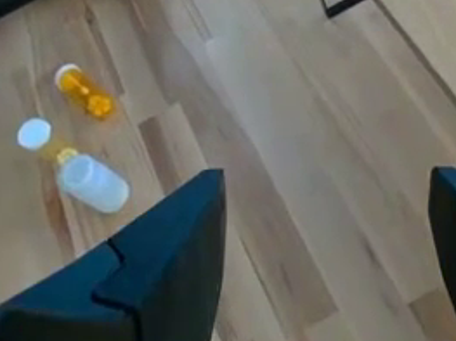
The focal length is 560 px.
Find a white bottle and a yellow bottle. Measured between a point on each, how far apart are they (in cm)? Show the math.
White bottle: pixel (89, 180), depth ≈ 44.0 cm
Yellow bottle: pixel (89, 96), depth ≈ 53.6 cm
Difference in the image plane ≈ 7.4 cm
Depth difference = 53.6 - 44.0 = 9.6 cm
Straight-line distance = sqrt(difference in the image plane^2 + depth difference^2) = sqrt(7.4^2 + 9.6^2) = 12.1 cm
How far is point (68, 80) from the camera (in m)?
0.538
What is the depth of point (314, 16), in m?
0.538
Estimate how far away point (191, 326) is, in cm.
7.9
